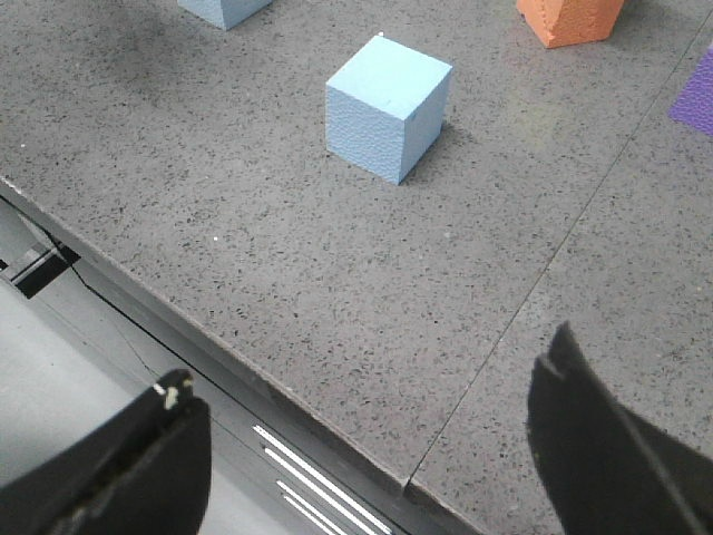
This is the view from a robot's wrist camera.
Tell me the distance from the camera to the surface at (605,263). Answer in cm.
34.6cm
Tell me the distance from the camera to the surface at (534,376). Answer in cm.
11.1cm
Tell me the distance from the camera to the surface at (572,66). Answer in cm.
45.5cm
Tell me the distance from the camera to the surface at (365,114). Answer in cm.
34.5cm
